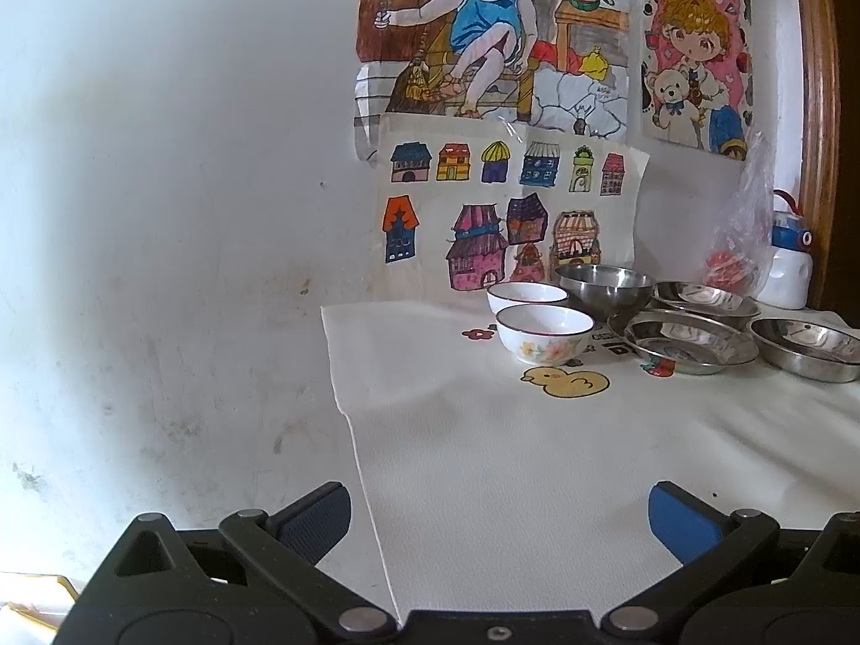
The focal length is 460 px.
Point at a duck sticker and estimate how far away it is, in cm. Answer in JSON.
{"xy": [557, 382], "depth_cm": 38.2}
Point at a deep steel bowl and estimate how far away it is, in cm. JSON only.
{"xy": [602, 290], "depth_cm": 49.7}
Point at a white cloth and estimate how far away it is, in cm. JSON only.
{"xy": [506, 497], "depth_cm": 24.7}
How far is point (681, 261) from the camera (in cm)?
70.9
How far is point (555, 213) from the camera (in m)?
0.598
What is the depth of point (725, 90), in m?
0.607
